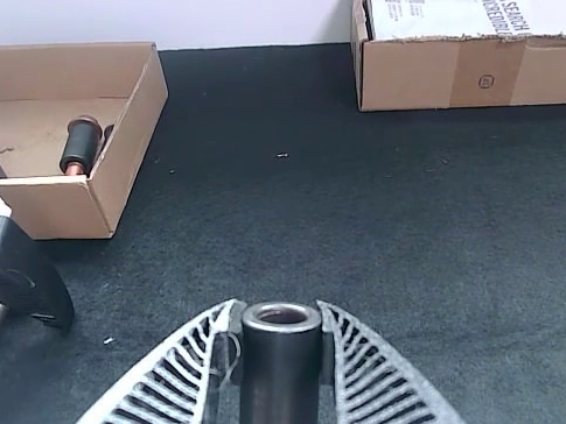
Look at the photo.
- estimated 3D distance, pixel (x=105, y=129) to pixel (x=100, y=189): 4 inches
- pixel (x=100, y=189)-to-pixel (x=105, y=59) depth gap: 4 inches
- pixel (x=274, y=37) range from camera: 18 inches
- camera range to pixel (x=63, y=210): 11 inches
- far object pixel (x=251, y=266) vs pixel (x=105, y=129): pixel (x=105, y=129)
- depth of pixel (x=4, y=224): 9 inches
